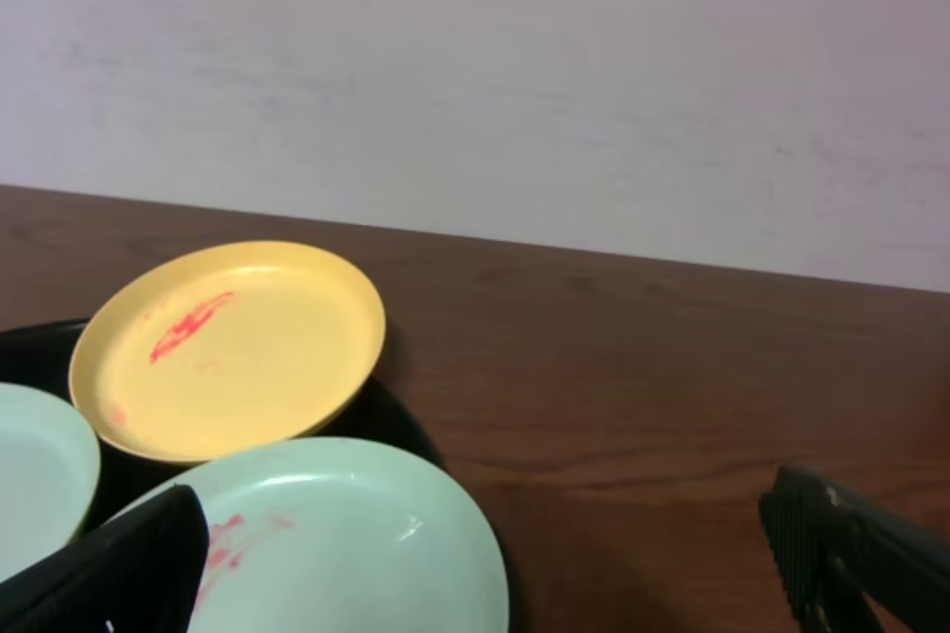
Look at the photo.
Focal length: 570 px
If the camera had to face the yellow plate at pixel (226, 352) squarely, which way would it rotate, left or right?
[A] left
[B] right
A
Which way should the camera turn, left or right, for the yellow plate at pixel (226, 352) to leave the frame before whatever is at the centre of the current view does?
[A] left
[B] right
B
